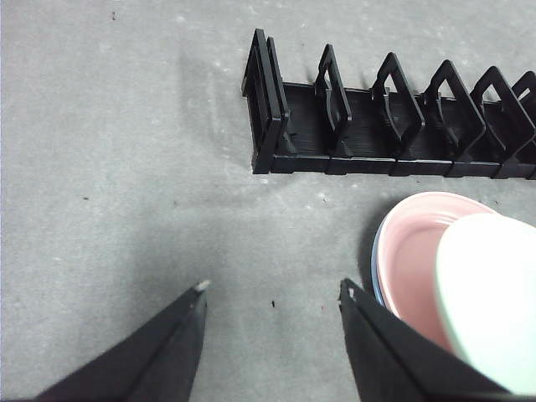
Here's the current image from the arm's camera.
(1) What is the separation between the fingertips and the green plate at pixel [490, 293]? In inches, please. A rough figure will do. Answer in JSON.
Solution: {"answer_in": 10}
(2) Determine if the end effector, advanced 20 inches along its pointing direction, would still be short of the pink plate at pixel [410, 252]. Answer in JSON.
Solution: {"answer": false}
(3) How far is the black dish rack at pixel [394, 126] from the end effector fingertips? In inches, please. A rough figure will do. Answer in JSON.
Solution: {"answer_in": 14}
